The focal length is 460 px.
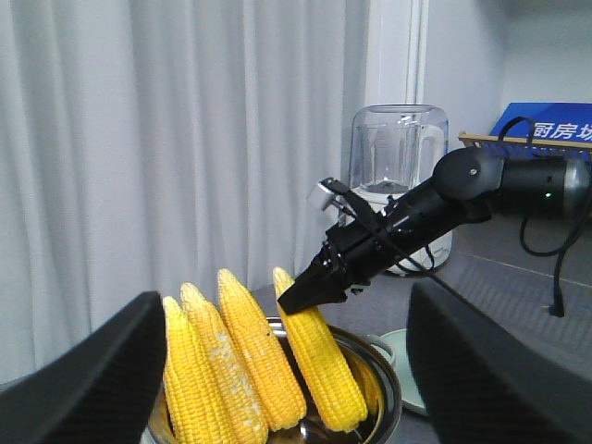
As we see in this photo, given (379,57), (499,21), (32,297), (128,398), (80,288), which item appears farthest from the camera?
(499,21)

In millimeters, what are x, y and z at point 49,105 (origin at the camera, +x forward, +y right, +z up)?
(648, -329, 135)

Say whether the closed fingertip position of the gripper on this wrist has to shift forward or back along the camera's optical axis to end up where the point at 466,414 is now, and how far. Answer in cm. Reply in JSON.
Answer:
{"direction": "back", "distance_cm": 3.2}

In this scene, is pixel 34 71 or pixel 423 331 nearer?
pixel 423 331

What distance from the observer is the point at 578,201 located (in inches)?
14.93

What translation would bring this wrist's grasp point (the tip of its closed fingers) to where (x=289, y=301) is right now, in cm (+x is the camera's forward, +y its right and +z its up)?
(34.7, 0.5, -7.1)

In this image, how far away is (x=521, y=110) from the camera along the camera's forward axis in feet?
4.926

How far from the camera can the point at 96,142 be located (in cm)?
68.3

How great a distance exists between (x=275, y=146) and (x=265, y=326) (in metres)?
0.479

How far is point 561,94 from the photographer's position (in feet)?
4.722

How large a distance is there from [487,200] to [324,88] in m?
0.611

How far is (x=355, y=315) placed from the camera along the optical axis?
2.752ft

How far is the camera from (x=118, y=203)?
71.4 centimetres

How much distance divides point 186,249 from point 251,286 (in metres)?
0.175

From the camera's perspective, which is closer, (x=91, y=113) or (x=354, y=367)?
(x=354, y=367)

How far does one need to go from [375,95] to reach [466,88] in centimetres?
43.1

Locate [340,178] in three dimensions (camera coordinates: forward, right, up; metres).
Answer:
(1.045, 0.129, 0.052)

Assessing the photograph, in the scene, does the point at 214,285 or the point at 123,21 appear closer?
the point at 123,21

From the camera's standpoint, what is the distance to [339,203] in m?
0.465

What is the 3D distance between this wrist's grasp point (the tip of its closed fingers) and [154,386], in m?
0.036

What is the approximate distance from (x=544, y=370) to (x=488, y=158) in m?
0.379

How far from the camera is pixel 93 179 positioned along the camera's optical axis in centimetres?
69.1

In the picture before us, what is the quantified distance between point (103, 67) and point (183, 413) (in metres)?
0.489

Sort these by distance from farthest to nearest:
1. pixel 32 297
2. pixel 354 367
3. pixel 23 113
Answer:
pixel 32 297, pixel 23 113, pixel 354 367

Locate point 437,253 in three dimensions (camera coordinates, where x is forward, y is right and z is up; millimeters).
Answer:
(1003, 333, -114)

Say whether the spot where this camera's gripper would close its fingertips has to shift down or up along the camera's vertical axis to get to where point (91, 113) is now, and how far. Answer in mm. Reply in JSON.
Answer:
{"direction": "up", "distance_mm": 159}

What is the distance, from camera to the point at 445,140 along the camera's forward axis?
3.365 ft
